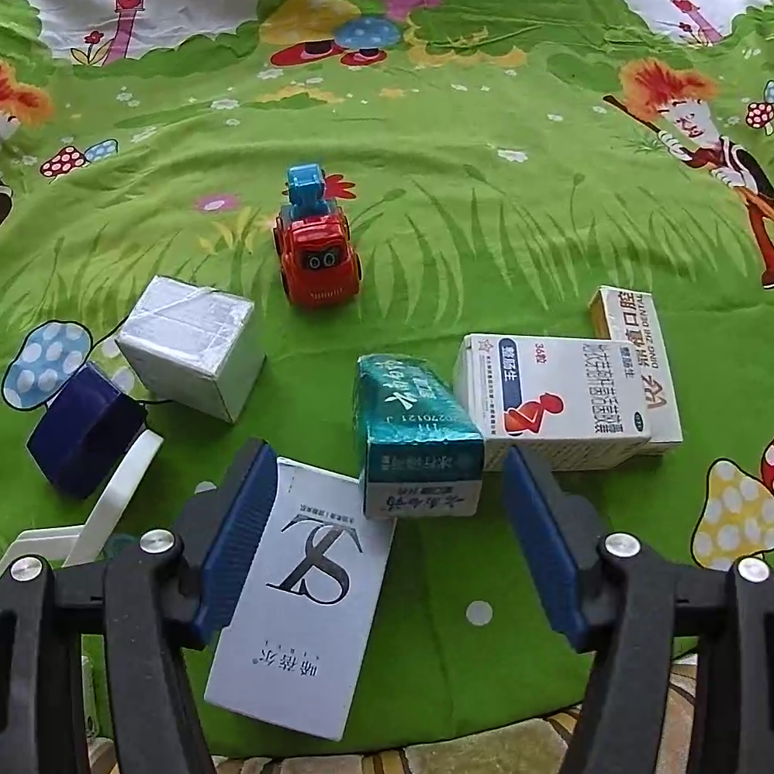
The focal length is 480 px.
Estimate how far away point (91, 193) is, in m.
0.253
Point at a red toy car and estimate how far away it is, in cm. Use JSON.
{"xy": [315, 253], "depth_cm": 19.5}
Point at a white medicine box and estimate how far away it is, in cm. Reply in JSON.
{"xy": [559, 401], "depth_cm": 15.2}
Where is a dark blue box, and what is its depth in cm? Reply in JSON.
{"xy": [82, 440], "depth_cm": 14.8}
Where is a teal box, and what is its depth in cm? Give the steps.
Location: (416, 432)
Endpoints: (358, 437), (481, 433)
Size in the image = √((481 − 358)² + (437 − 433)²) = 123 px
Physical size ≈ 3.1 cm
Depth = focal length × physical size / size in the image = 480 × 3.1 / 123 = 12.1 cm
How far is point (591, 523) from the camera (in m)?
0.082
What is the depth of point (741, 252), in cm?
25.4
